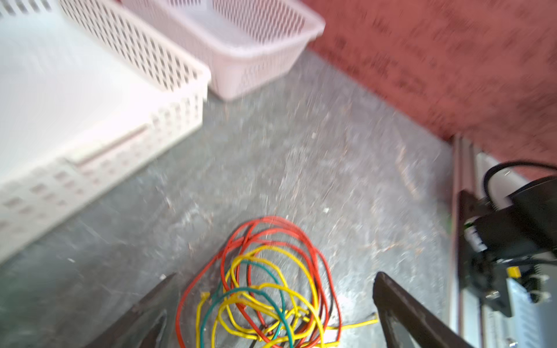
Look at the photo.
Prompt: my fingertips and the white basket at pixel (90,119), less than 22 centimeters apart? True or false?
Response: false

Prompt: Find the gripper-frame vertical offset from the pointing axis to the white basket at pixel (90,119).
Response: 3.3 centimeters up

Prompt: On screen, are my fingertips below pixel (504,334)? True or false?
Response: false

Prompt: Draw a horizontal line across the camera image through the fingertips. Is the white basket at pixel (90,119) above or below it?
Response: above

